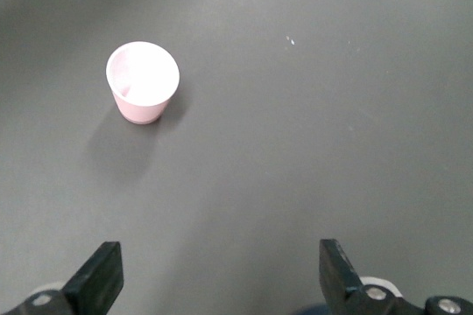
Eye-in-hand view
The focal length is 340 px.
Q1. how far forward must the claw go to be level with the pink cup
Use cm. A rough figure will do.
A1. roughly 25 cm

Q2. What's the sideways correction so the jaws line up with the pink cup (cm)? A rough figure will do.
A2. 11 cm left

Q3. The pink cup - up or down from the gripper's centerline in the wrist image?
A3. up

